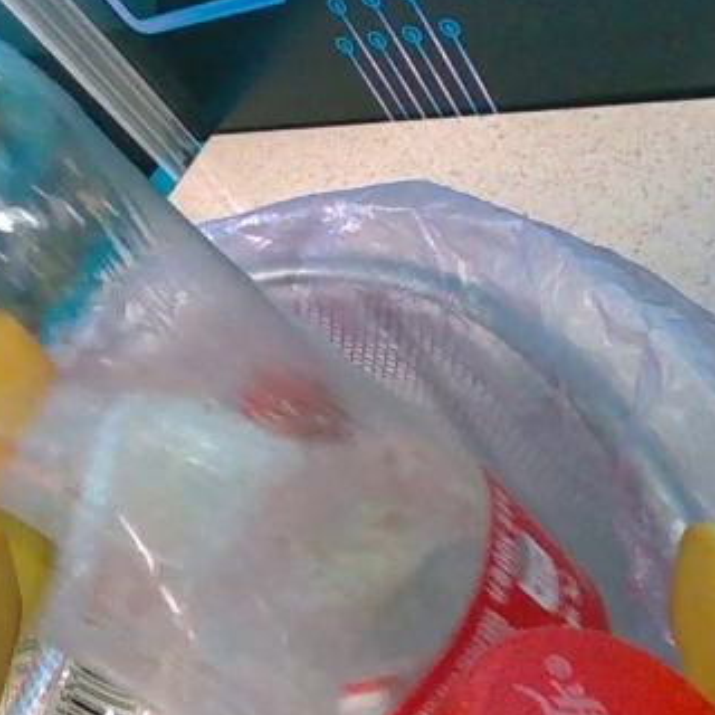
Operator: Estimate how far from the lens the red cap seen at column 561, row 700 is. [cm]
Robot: 7.0
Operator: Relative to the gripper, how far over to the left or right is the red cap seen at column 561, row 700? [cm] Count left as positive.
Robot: -1.7
